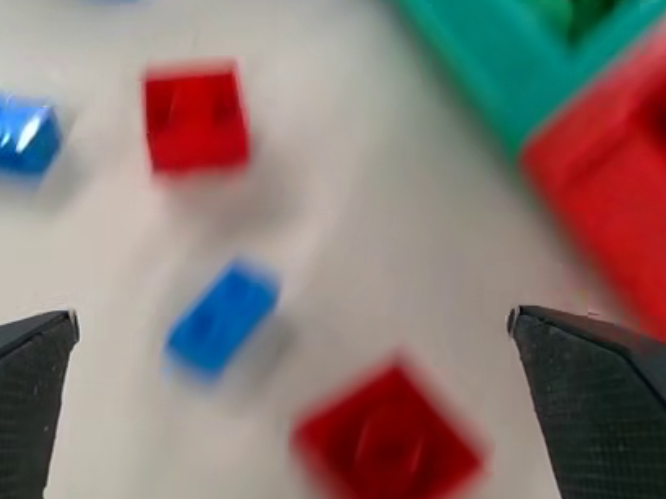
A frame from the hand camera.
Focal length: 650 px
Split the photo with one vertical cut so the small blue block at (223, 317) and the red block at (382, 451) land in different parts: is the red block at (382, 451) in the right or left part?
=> Right.
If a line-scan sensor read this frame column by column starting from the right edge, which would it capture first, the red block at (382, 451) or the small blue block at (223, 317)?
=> The red block.
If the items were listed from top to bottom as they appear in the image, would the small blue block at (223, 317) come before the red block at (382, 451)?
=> Yes.
